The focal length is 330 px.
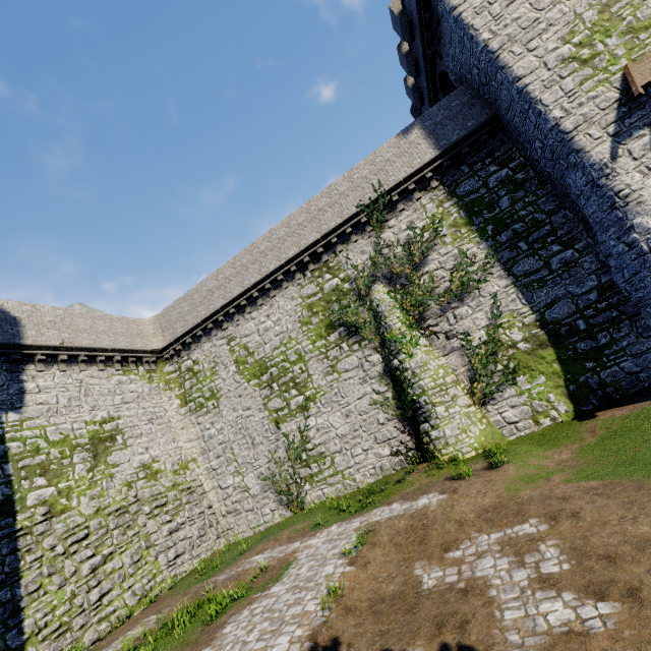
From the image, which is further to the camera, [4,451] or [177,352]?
[177,352]

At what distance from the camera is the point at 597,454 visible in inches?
424

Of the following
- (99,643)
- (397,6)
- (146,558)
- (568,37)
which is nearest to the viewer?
(99,643)

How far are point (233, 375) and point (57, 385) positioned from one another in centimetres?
888

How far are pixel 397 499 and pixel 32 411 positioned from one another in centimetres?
1692

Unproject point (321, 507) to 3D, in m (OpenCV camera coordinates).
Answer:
(-0.18, 9.13, 16.38)

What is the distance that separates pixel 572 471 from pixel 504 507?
2.90m

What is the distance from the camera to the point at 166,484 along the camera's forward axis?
18500mm

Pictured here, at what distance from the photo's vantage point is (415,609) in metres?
6.92

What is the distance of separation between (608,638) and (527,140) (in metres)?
17.2

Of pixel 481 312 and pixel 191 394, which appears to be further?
pixel 191 394

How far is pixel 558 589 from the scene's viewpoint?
5.83m

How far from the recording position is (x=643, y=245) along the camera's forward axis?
11172 mm

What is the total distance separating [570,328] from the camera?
46.8 ft

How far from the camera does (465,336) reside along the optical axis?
15.6 meters

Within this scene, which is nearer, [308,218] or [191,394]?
[308,218]

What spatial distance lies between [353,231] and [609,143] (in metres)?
11.2

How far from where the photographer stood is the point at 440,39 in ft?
55.5

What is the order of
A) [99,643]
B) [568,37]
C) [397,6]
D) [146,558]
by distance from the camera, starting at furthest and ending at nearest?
[397,6], [146,558], [568,37], [99,643]

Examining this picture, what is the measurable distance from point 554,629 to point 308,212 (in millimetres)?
18979

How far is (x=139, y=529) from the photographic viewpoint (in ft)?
52.6

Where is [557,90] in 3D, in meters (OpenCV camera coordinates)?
(9.13, -9.25, 12.79)

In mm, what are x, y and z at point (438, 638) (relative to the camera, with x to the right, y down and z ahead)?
(2044, 5638, 5867)
